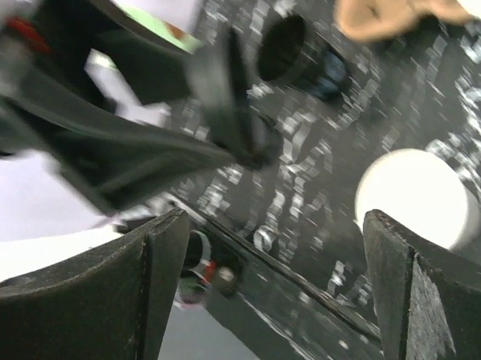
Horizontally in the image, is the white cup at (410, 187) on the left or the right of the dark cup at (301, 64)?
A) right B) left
A
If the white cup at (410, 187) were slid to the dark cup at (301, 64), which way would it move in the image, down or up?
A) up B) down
A
